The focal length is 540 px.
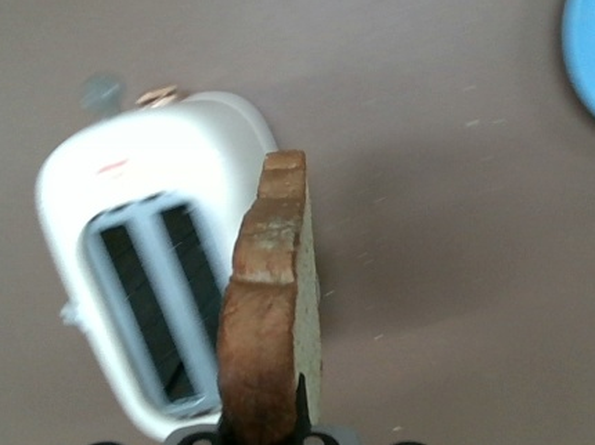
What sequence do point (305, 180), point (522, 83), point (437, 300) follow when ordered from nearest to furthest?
point (305, 180) → point (522, 83) → point (437, 300)

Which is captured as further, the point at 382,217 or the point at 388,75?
the point at 382,217

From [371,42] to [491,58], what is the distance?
10.2 centimetres

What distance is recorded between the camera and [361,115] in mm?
460

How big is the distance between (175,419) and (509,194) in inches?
12.95

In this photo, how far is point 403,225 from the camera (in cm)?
48.3

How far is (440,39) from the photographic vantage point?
44.0cm

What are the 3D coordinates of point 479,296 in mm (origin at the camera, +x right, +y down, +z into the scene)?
(168, 68, 495)

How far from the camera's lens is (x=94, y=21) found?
454mm

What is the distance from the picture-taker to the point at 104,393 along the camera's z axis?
1.792 feet

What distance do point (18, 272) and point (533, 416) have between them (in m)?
0.517

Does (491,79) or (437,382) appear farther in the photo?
(437,382)

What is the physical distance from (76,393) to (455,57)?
0.485 meters

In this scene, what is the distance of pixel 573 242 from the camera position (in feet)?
1.564

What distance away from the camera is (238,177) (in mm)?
326

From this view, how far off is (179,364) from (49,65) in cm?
29.4

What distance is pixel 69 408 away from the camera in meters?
0.553

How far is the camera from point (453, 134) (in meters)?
0.460

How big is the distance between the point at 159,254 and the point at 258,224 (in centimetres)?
21.4

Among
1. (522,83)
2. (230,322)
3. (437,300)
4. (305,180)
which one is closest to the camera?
(230,322)

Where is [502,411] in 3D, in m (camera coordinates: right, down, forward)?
(0.200, 0.183, 0.524)

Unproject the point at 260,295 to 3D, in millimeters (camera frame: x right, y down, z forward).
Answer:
(-8, 16, 119)

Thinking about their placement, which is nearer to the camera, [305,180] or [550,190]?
[305,180]
